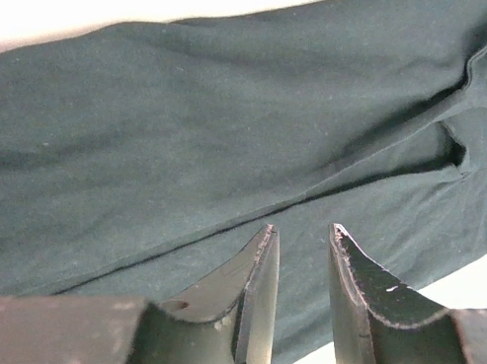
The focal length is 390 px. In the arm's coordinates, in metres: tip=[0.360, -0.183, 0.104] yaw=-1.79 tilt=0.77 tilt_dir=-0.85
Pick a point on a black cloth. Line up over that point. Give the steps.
Black cloth: at (225, 135)
Where the gripper would land: (231, 184)
Gap right in the image ≈ -0.002 m
Gap up in the image ≈ 0.027 m
Image right, in the arm's axes = (cos(yaw), sin(yaw)) = (cos(-1.79), sin(-1.79)) = (-0.217, -0.976)
Image up, in the arm's axes = (-sin(yaw), cos(yaw)) = (0.976, -0.217)
Move = gap right * image right + gap up * image up = -0.002 * (-0.217, -0.976) + 0.027 * (0.976, -0.217) = (0.027, -0.004) m
Goal = tip + move = (0.360, -0.183) + (0.027, -0.004) = (0.387, -0.187) m
Length of the move = sqrt(0.027^2 + (-0.004)^2) = 0.027 m
Lined up before the move (within 0.02 m)? 0.027 >= 0.02, so no
